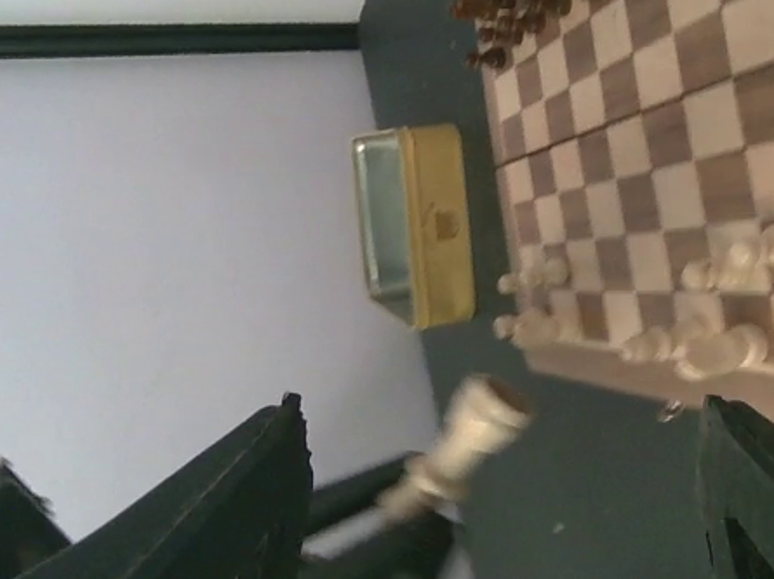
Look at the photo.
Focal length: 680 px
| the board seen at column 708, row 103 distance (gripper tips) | 23 centimetres |
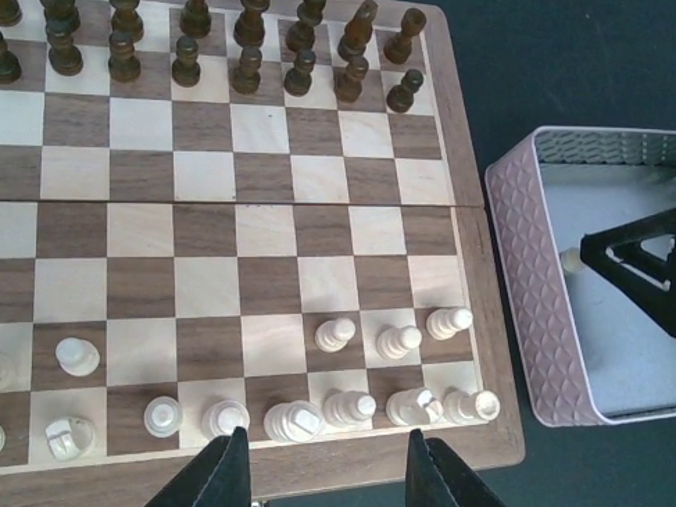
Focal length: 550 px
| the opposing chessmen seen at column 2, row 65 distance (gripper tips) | 26 centimetres |
